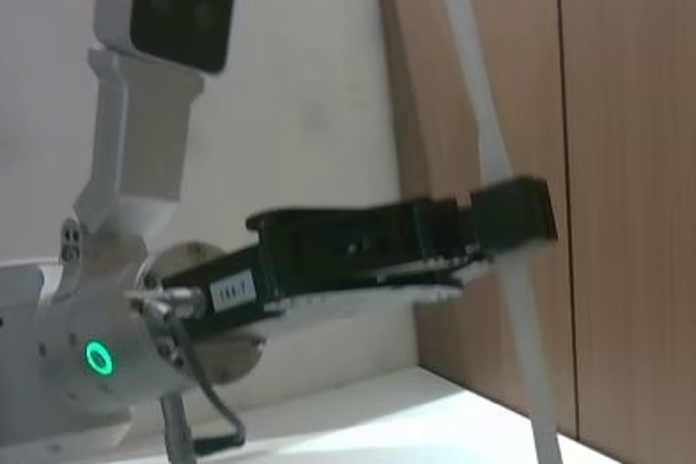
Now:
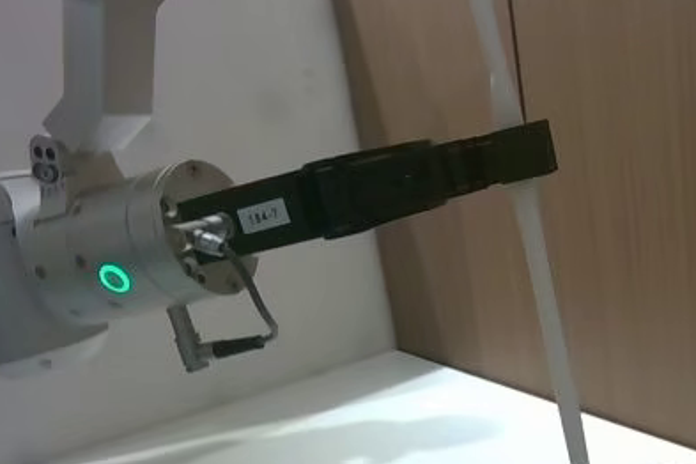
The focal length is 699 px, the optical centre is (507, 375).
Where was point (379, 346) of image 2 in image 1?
[401, 361]
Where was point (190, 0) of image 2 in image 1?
[240, 11]
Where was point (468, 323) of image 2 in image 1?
[492, 349]
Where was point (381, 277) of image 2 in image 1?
hidden
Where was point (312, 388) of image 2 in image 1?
[332, 401]
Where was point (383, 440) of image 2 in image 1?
out of view
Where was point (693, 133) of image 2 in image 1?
out of view
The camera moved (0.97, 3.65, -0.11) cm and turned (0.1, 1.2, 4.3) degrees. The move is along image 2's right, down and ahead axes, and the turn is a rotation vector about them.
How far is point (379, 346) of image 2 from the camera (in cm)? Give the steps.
In image 1: (401, 361)
Lens distortion: small
With the camera's turn undone = (401, 361) rotated by (-0.1, -1.2, -4.3) degrees = (385, 371)
Disparity in y = 371 - 346 = 25 px
Pixels from centre = 371 - 375 = -4 px
Depth = (focal length × move down - pixels from centre × move ahead) / disparity = (699 × 3.65 - (-4) × (-0.11)) / 25 = (2551.35 - 0.44) / 25 = 2550.91 / 25 = 102.0 cm
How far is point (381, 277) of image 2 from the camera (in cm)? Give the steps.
In image 1: hidden, so can't triangulate
Estimated depth ≈ 98.3 cm
